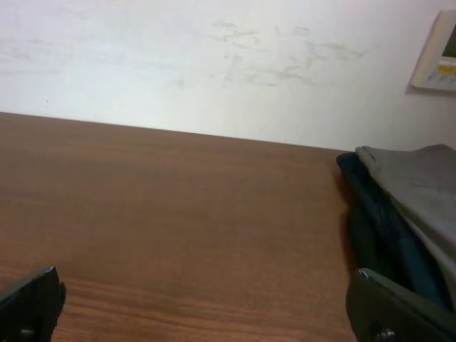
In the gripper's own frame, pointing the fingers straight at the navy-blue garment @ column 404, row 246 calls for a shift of 22.1cm to the right and 14.7cm down.
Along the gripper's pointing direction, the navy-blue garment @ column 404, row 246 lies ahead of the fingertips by 20.4cm.
